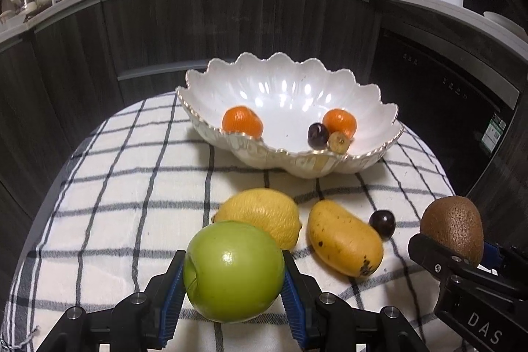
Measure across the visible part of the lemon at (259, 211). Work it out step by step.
Actual size ≈ 5.6 cm
Edges: (227, 199), (300, 228)
Size in pixels = √((300 - 227)² + (228 - 199)²) = 79 px
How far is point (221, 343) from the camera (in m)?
0.132
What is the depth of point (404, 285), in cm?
14.9
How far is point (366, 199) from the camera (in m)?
0.215
